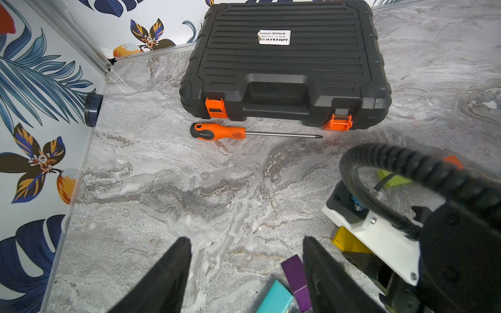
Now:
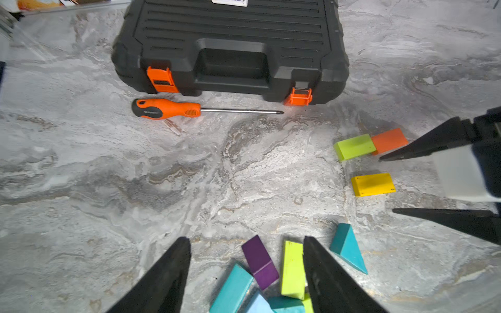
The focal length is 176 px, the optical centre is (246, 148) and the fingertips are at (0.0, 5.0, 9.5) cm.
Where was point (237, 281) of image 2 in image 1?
[277, 298]
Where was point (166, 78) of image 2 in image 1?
[220, 107]
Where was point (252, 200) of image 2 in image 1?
[292, 219]
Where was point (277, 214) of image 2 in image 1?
[317, 236]
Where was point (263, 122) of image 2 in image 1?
[302, 145]
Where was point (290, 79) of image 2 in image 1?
[330, 107]
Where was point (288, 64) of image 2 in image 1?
[328, 93]
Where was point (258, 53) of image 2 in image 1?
[299, 84]
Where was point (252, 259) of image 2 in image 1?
[292, 278]
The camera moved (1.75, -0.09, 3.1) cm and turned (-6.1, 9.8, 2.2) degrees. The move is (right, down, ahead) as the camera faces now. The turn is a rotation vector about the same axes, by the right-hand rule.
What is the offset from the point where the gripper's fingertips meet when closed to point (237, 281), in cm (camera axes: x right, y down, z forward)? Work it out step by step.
In image 1: (277, 298)
Lens distortion: small, but non-square pixels can throw off triangulation
Depth by eye ≈ 22.9 cm
Right of the camera ≈ -1.2 cm
Down from the camera ≈ 16.4 cm
Offset = (right, down, depth) − fingertips = (-1.2, 16.4, 22.9) − (0.0, 5.0, 9.5) = (-1.2, 11.4, 13.4) cm
Between the fingers? no
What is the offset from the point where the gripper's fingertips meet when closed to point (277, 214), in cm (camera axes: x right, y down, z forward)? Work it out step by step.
In image 1: (317, 236)
Lens distortion: small
With the camera's turn undone = (317, 236) rotated by (6.1, -9.8, -2.2) degrees = (284, 208)
Parallax in x = 284 − 277 = 7 px, too small to triangulate
Depth by eye ≈ 27.0 cm
Right of the camera ≈ 4.7 cm
Down from the camera ≈ 9.6 cm
Offset = (right, down, depth) − fingertips = (4.7, 9.6, 27.0) − (0.0, 5.0, 9.5) = (4.7, 4.6, 17.5) cm
Between the fingers? no
